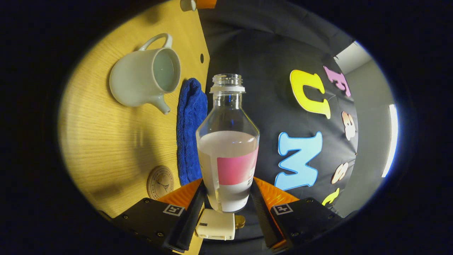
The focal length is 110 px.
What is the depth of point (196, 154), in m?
0.295
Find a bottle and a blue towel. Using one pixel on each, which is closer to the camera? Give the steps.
Bottle: pixel (227, 131), depth ≈ 8.4 cm
Blue towel: pixel (192, 105), depth ≈ 27.6 cm
Compare the depths: 8.4 < 27.6
Closer: bottle
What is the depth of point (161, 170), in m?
0.167
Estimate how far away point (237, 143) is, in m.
0.081
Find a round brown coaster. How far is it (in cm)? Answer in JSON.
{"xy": [159, 183], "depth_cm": 15.1}
